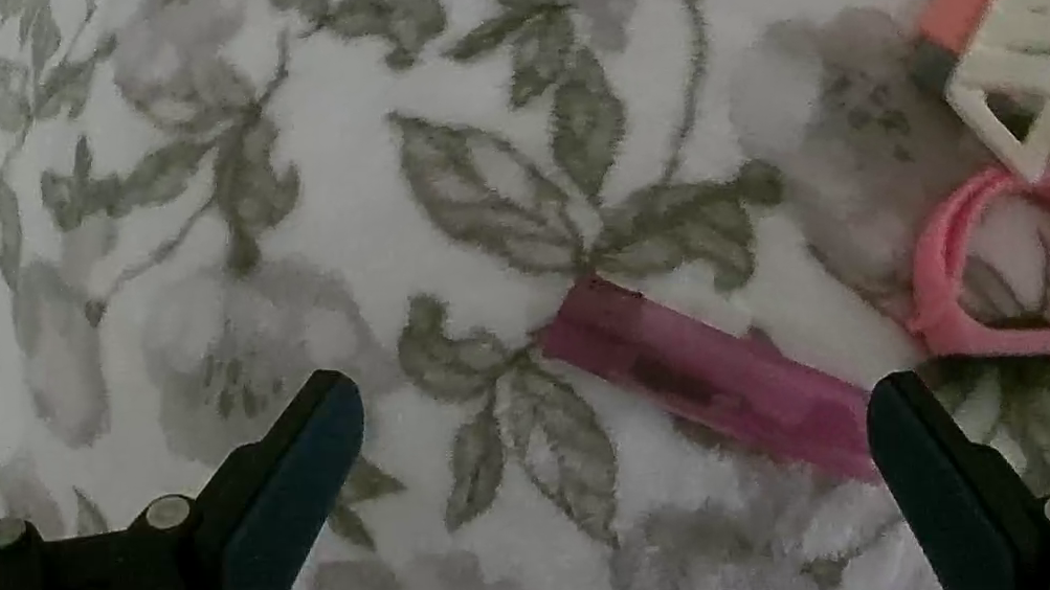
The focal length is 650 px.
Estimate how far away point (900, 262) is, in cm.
14.2
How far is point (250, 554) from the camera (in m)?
0.065
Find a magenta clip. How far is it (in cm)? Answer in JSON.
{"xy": [744, 388], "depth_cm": 12.8}
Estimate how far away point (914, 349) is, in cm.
13.7
